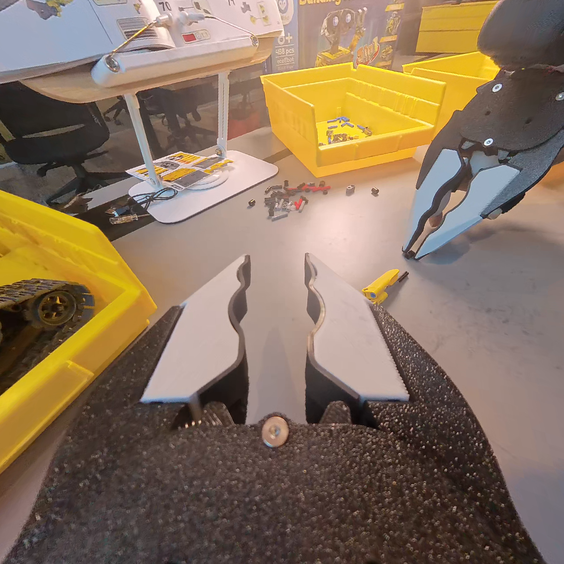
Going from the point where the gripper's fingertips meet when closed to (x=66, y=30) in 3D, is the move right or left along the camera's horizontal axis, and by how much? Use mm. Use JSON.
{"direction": "left", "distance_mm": 184}

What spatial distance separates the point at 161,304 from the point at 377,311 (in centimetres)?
21.8

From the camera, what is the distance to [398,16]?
0.519 m

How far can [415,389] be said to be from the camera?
65 millimetres

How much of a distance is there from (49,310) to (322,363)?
251 mm

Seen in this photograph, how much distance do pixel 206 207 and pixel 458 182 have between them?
309 mm

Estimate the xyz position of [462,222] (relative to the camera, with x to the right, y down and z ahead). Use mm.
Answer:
(167, -55, 219)

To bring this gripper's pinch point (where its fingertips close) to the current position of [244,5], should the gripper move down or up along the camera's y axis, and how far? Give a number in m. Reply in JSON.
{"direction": "up", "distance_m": 0.346}

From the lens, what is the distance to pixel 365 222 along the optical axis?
1.009 feet

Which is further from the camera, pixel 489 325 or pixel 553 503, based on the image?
pixel 489 325

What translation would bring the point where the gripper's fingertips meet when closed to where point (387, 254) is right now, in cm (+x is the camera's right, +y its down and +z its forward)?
(11.9, -1.7, 11.4)

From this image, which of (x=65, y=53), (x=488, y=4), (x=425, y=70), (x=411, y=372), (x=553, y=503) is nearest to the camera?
(x=411, y=372)

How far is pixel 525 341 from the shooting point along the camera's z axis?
19.0cm

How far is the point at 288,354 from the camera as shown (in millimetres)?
197

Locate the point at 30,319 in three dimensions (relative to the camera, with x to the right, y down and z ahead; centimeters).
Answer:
(-20.4, 3.0, 19.1)

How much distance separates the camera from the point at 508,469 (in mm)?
140

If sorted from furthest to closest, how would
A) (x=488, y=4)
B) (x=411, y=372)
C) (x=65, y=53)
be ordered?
(x=488, y=4), (x=65, y=53), (x=411, y=372)

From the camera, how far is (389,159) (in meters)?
0.410

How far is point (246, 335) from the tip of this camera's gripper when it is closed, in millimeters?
91

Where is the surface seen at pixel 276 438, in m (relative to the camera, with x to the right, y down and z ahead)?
(-0.001, 0.035, 0.053)

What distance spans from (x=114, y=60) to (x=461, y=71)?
0.655 meters

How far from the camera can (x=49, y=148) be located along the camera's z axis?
1.414 meters

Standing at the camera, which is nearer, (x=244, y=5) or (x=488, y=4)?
(x=244, y=5)

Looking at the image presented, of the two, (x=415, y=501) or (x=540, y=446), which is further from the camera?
(x=540, y=446)

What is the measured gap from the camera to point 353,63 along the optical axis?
0.549 meters

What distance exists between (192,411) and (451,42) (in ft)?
3.813

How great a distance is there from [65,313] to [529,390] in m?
0.377
